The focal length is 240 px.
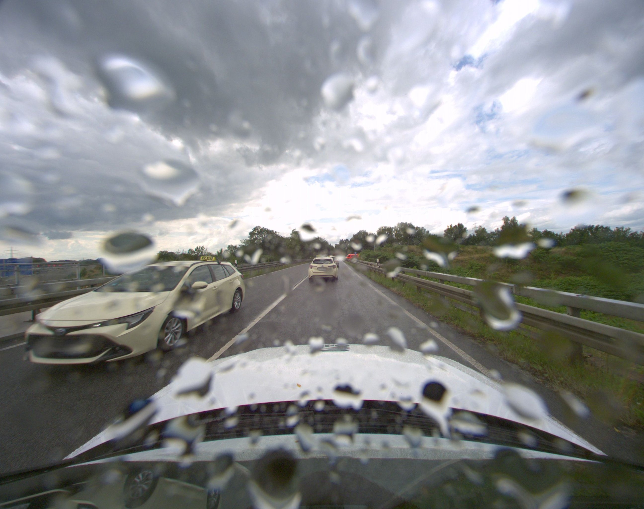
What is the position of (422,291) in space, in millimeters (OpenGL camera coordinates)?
(3650, -1440, -9202)

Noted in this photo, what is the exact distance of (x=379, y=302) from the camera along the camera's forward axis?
7.72 m

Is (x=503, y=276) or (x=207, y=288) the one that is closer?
(x=207, y=288)

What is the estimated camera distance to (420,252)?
6753 centimetres

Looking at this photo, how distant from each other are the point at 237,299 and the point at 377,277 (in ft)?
31.3

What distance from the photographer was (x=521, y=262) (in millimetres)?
64461

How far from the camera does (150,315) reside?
4.17 metres

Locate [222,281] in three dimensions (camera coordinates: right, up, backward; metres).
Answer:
(-2.42, -0.65, -5.62)

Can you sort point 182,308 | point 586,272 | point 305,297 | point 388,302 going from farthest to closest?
point 586,272
point 305,297
point 388,302
point 182,308

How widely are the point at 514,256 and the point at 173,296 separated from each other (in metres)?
77.3

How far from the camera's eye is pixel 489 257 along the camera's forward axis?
216 feet

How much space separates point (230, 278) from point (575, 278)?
6848cm

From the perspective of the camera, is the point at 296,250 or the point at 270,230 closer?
the point at 296,250

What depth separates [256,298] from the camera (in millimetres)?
8566

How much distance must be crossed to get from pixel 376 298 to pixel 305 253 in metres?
68.7

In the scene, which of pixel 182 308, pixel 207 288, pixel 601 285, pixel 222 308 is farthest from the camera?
pixel 601 285

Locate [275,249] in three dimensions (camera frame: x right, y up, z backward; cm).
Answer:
(-1592, 114, -7499)

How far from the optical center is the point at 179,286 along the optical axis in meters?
4.91

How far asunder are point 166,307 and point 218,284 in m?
1.28

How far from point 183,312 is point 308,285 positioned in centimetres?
815

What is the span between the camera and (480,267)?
55099 mm

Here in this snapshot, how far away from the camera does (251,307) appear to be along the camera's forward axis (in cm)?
714

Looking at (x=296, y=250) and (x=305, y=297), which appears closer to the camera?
(x=305, y=297)
